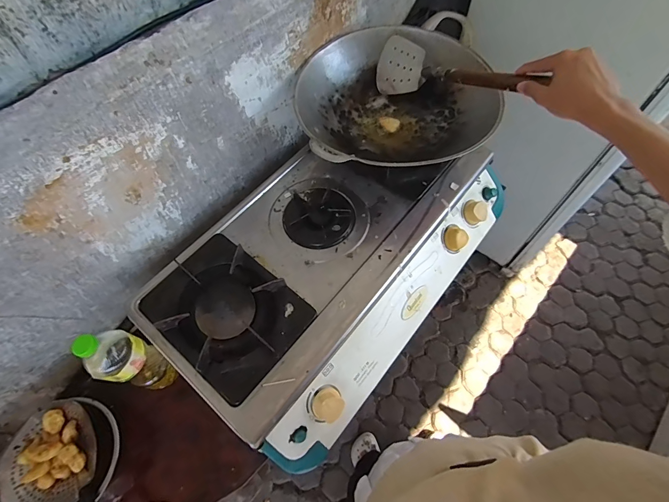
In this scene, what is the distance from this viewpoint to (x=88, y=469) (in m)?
0.588

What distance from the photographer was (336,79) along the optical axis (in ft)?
2.386

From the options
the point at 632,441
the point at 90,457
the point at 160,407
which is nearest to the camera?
the point at 90,457

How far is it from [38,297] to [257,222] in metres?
0.374

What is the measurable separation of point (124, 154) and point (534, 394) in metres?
1.510

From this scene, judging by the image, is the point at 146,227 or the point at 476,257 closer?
the point at 146,227

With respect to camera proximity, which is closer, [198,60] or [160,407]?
[198,60]

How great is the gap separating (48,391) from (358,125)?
83.7cm

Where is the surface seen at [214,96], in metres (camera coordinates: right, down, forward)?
(-0.203, -0.261, 0.591)

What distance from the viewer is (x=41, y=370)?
651 mm

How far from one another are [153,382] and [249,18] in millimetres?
664

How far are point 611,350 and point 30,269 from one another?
183.4cm

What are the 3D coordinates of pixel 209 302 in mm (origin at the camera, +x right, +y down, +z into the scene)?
(-212, 87, 592)

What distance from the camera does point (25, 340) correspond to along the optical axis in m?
0.594

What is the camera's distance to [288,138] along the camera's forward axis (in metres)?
0.797

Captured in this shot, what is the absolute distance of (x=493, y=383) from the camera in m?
1.347

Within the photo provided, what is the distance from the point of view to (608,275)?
60.89 inches

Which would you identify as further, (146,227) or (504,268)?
(504,268)

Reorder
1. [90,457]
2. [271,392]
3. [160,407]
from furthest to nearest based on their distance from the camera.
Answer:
[160,407], [90,457], [271,392]

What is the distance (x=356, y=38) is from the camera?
715mm

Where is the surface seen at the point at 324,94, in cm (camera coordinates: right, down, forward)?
(-2.0, -31.8, 70.9)

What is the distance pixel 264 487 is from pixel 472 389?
0.832m

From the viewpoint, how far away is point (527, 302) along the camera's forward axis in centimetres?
150.6
